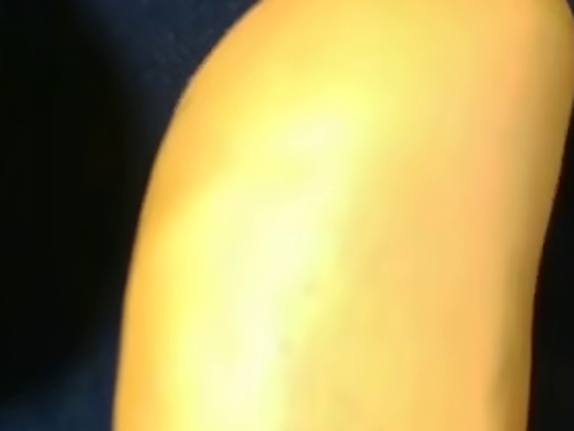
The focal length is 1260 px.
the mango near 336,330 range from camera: 16.4 centimeters
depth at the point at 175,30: 21.9 centimeters
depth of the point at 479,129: 16.9 centimeters
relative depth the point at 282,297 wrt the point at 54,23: -5.5 centimeters
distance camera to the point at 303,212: 16.6 centimeters
